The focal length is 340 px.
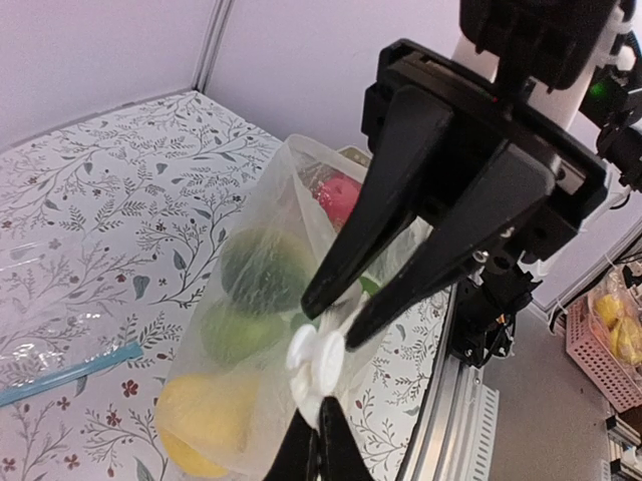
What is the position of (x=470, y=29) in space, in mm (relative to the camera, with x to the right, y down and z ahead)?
(44, -59, 79)

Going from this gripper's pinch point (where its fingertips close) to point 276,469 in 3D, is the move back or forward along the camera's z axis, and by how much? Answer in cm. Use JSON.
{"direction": "back", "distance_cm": 3.5}

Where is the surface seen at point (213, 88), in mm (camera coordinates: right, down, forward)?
(-264, -371, 781)

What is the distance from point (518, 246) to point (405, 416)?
318mm

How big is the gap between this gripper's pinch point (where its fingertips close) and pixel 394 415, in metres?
0.32

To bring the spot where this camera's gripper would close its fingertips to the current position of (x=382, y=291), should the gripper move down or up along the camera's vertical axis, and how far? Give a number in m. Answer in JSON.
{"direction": "up", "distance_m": 0.036}

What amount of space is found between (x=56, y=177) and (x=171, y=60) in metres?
0.40

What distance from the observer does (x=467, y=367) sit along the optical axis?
1.500ft

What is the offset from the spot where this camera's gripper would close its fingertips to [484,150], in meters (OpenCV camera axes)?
(0.056, -0.081, 0.011)

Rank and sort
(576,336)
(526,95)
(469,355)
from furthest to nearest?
(576,336) → (469,355) → (526,95)

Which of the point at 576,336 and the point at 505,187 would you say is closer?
the point at 505,187

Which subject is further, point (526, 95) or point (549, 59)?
point (526, 95)

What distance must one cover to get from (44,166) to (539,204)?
569 mm

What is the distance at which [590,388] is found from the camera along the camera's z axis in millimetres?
542

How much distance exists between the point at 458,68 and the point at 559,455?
0.61 metres

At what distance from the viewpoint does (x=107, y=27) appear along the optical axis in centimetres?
44.8

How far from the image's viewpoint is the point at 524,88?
0.371 ft

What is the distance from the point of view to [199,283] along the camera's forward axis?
0.39m

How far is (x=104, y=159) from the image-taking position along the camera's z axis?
45.6 centimetres

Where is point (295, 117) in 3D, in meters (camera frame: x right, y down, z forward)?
(-0.050, -0.261, 0.724)

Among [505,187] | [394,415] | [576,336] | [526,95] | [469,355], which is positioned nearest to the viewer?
[505,187]

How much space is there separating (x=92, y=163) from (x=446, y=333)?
60.9 cm

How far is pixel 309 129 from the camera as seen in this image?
2.370 feet

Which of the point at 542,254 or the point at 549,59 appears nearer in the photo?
the point at 549,59

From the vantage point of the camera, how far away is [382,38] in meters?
0.57

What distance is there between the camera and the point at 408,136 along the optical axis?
101 millimetres

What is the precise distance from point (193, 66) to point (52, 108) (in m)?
0.37
